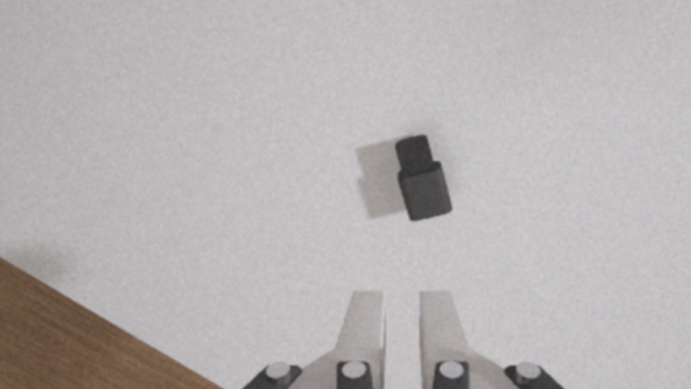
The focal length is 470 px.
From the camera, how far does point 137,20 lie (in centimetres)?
20.9

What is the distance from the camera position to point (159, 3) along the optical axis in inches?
8.09

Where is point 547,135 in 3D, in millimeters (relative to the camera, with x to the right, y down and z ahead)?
(91, -26, 206)

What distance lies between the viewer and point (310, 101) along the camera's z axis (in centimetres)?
21.3

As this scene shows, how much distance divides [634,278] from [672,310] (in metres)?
0.03

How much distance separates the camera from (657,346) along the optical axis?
0.24 meters

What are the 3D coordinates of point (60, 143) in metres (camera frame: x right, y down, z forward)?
(-0.130, -0.023, 0.236)

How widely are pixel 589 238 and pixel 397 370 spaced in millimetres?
129

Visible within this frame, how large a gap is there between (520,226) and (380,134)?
0.268ft

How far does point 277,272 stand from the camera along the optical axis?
0.822 ft

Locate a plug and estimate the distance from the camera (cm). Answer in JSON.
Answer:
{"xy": [421, 179], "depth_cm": 20.6}

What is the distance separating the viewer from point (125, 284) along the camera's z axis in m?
0.26

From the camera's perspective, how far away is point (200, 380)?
1.35m

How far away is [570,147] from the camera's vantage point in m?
0.21
